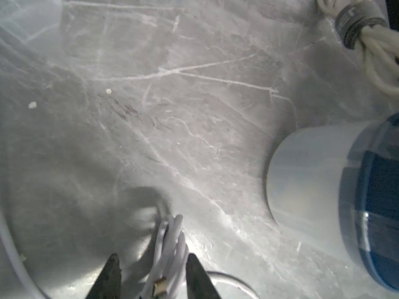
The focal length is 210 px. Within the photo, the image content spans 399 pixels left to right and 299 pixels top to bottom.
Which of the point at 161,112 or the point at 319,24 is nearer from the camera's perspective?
the point at 161,112

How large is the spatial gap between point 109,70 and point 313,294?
23.6 cm

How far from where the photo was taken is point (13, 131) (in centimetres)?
8.5

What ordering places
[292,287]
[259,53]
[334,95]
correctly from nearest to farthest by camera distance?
[259,53] → [292,287] → [334,95]

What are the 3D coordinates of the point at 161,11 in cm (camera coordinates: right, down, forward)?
(-2.4, -8.0, 12.4)

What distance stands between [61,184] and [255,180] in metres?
0.13

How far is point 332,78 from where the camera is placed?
0.685ft

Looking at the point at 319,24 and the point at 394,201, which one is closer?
the point at 394,201

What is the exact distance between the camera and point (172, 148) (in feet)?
0.43

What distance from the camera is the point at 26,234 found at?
88 mm

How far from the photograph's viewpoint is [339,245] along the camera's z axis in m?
0.13

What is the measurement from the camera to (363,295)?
0.788 feet

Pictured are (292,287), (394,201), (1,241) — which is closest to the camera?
(1,241)

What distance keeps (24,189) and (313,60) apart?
0.23 m

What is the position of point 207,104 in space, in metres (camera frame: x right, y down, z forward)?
(0.004, -0.028, 0.143)

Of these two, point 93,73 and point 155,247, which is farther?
point 155,247

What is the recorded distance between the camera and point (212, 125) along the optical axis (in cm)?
14.5

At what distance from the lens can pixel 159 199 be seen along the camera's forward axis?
4.95 inches

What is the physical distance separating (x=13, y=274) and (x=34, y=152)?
5.8cm

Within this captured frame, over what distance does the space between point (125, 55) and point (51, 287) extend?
4.95 inches

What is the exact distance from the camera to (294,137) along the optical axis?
0.540ft

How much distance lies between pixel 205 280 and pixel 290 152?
10.7 centimetres

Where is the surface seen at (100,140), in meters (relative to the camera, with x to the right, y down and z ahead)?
(-0.056, -0.005, 0.107)
